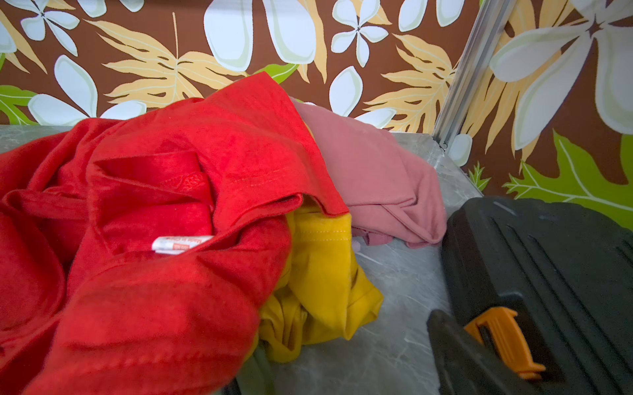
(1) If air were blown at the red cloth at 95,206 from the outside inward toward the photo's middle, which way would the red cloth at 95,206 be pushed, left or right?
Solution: Right
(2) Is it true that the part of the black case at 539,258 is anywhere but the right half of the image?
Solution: No
